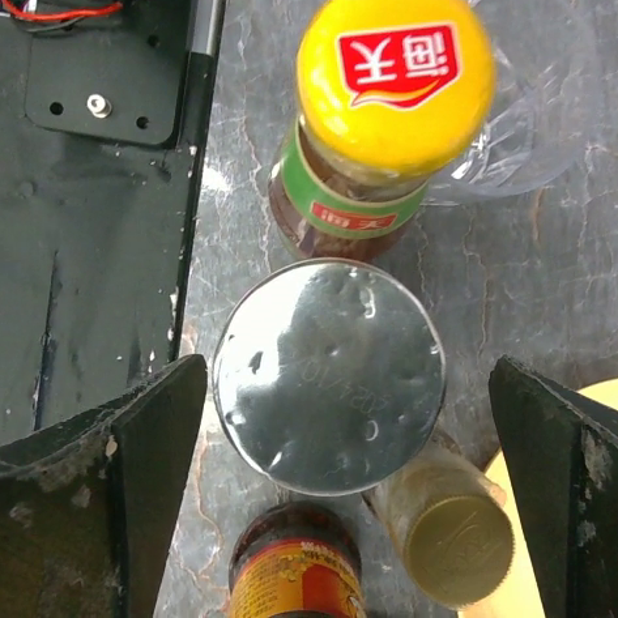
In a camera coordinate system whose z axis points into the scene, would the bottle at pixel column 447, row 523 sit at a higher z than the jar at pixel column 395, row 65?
yes
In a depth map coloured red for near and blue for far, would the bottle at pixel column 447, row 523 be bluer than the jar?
yes
